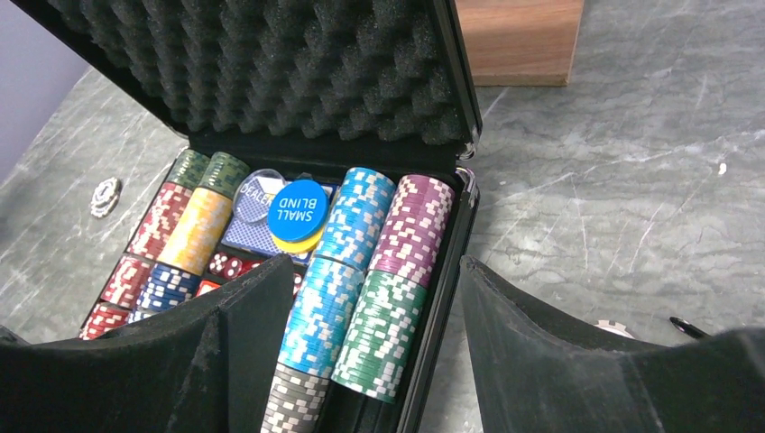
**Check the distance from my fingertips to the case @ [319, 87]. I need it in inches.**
6.2

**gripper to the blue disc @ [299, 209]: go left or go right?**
left

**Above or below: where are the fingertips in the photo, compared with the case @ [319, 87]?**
below

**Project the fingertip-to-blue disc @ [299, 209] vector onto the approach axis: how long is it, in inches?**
4.2

